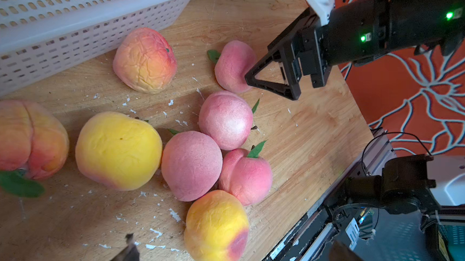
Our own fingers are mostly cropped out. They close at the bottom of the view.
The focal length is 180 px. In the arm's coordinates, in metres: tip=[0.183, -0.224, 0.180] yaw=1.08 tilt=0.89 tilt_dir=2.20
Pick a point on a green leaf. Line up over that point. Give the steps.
Green leaf: at (12, 180)
Going straight down, the gripper lands at: (167, 229)
Gap right in the picture ≈ -0.136 m
Gap up in the picture ≈ 0.043 m
Picture right, in the arm's axes = (cos(yaw), sin(yaw)) = (cos(1.08), sin(1.08)) = (0.471, 0.882)
Picture up, in the arm's axes = (-sin(yaw), cos(yaw)) = (-0.882, 0.471)
Move = gap right × picture right + gap up × picture up = -0.136 × (0.471, 0.882) + 0.043 × (-0.882, 0.471) = (-0.102, -0.100) m
Goal = tip + move = (0.183, -0.224) + (-0.102, -0.100) = (0.081, -0.324) m
Distance to move = √((-0.102)² + (-0.100)²) = 0.143 m
Lined up already (within 0.02 m)? 0.143 ≥ 0.02, so no
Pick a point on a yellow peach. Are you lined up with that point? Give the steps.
Yellow peach: at (119, 143)
Going straight down, the gripper lands at: (167, 229)
Gap right in the picture ≈ -0.063 m
Gap up in the picture ≈ 0.075 m
Picture right, in the arm's axes = (cos(yaw), sin(yaw)) = (cos(1.08), sin(1.08)) = (0.471, 0.882)
Picture up, in the arm's axes = (-sin(yaw), cos(yaw)) = (-0.882, 0.471)
Move = gap right × picture right + gap up × picture up = -0.063 × (0.471, 0.882) + 0.075 × (-0.882, 0.471) = (-0.096, -0.020) m
Goal = tip + move = (0.183, -0.224) + (-0.096, -0.020) = (0.087, -0.244) m
Distance to move = √((-0.096)² + (-0.020)²) = 0.098 m
Lined up (within 0.02 m)? 0.098 ≥ 0.02, so no
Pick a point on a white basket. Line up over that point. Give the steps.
White basket: at (31, 35)
Going straight down, the gripper lands at: (167, 229)
Gap right in the picture ≈ -0.125 m
Gap up in the picture ≈ 0.130 m
Picture right, in the arm's axes = (cos(yaw), sin(yaw)) = (cos(1.08), sin(1.08)) = (0.471, 0.882)
Picture up, in the arm's axes = (-sin(yaw), cos(yaw)) = (-0.882, 0.471)
Move = gap right × picture right + gap up × picture up = -0.125 × (0.471, 0.882) + 0.130 × (-0.882, 0.471) = (-0.174, -0.049) m
Goal = tip + move = (0.183, -0.224) + (-0.174, -0.049) = (0.009, -0.273) m
Distance to move = √((-0.174)² + (-0.049)²) = 0.181 m
Lined up already (within 0.02 m)? 0.181 ≥ 0.02, so no
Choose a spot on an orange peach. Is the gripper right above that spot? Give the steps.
Orange peach: at (145, 62)
Going straight down, the gripper lands at: (167, 229)
Gap right in the picture ≈ -0.053 m
Gap up in the picture ≈ 0.171 m
Picture right, in the arm's axes = (cos(yaw), sin(yaw)) = (cos(1.08), sin(1.08)) = (0.471, 0.882)
Picture up, in the arm's axes = (-sin(yaw), cos(yaw)) = (-0.882, 0.471)
Move = gap right × picture right + gap up × picture up = -0.053 × (0.471, 0.882) + 0.171 × (-0.882, 0.471) = (-0.176, 0.034) m
Goal = tip + move = (0.183, -0.224) + (-0.176, 0.034) = (0.007, -0.190) m
Distance to move = √((-0.176)² + 0.034²) = 0.179 m
Lined up (within 0.02 m)? 0.179 ≥ 0.02, so no
